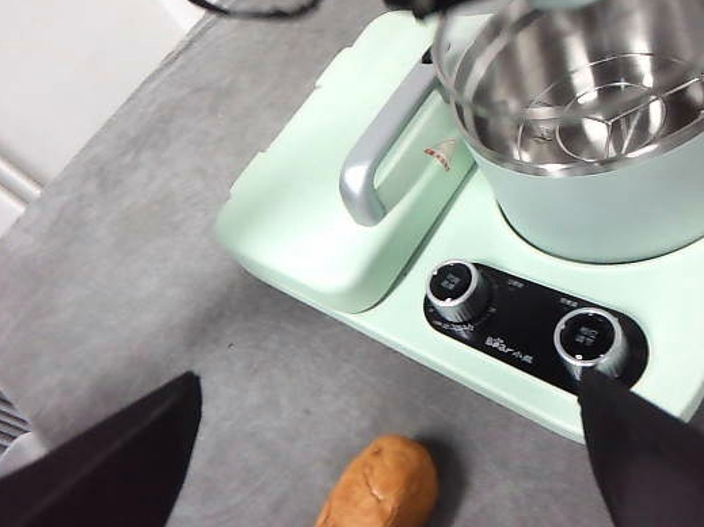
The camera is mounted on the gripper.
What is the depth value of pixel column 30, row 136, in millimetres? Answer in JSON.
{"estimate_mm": 1437}
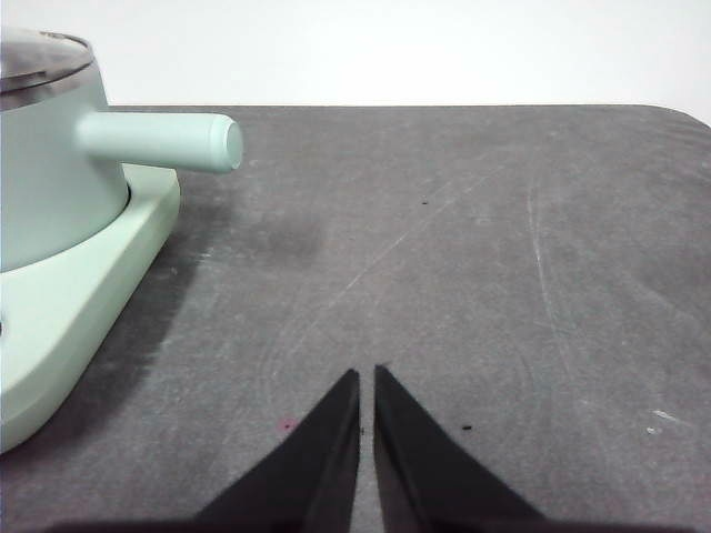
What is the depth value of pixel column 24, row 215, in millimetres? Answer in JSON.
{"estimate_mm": 259}
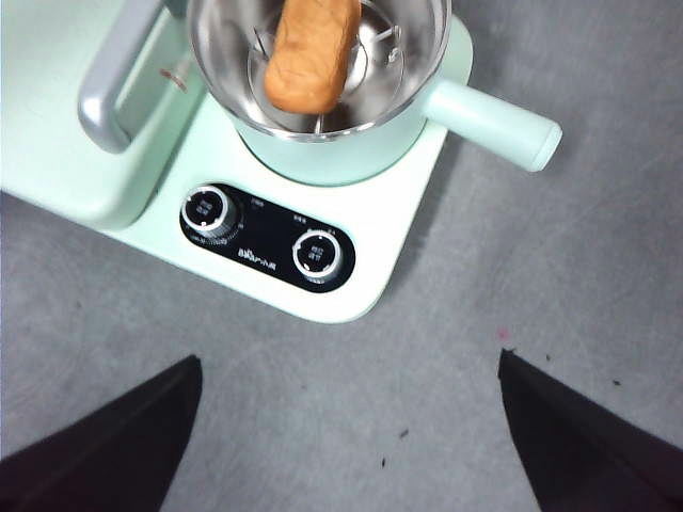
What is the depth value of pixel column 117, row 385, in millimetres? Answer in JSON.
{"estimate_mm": 389}
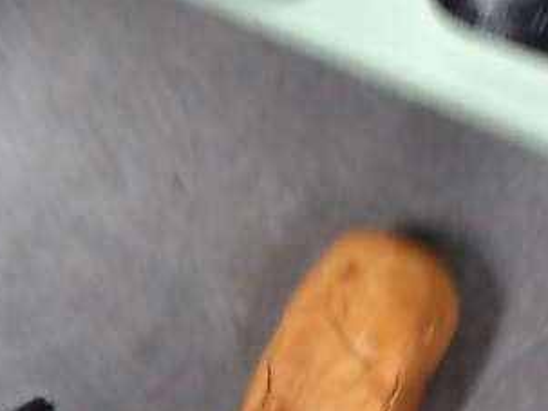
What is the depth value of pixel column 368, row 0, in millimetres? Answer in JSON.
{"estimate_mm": 243}
